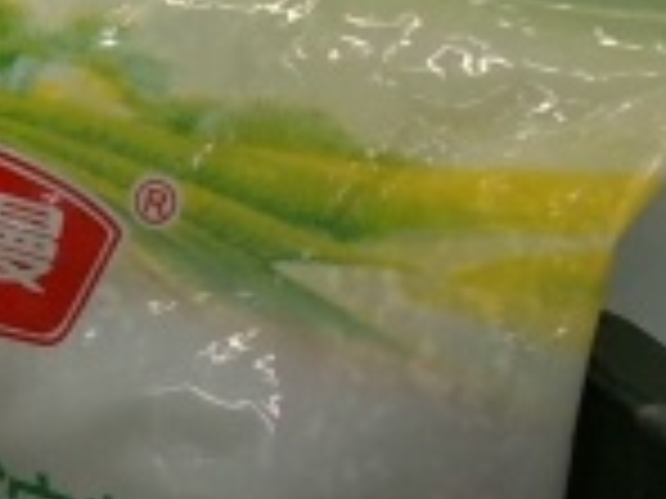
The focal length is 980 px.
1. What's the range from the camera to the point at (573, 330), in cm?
It's about 8.5 cm away.
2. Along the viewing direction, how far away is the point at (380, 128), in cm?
It's 9.4 cm away.
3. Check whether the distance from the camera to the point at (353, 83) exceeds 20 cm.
No.
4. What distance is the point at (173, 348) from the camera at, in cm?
Somewhere near 8.8 cm.
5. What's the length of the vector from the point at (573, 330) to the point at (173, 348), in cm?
It comes to 3.4 cm.
